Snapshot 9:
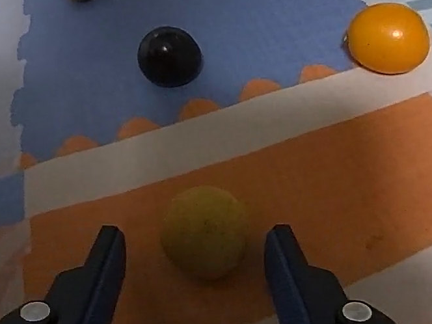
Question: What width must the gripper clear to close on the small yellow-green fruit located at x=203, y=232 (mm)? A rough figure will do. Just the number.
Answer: 27

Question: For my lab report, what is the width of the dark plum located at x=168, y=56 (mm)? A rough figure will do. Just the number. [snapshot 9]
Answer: 29

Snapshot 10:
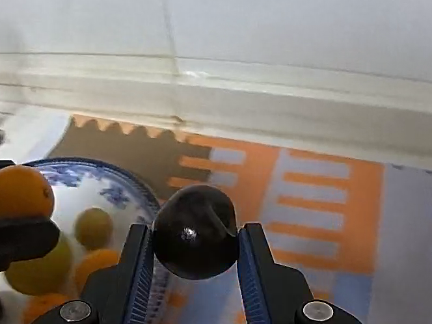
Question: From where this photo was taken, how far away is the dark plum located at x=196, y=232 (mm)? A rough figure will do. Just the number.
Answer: 115

